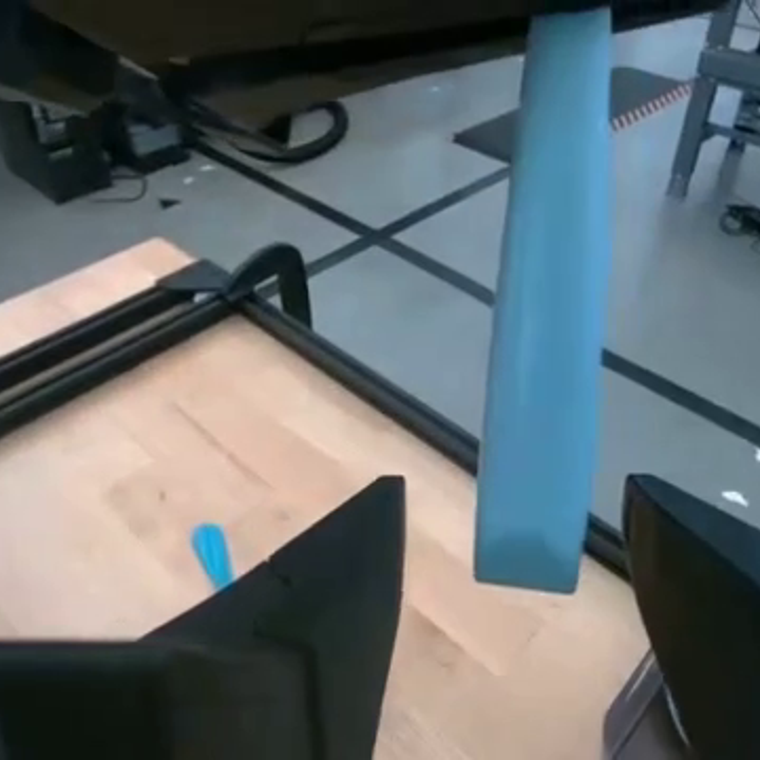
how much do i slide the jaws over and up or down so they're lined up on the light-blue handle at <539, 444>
0.1 cm right, then 1.9 cm up
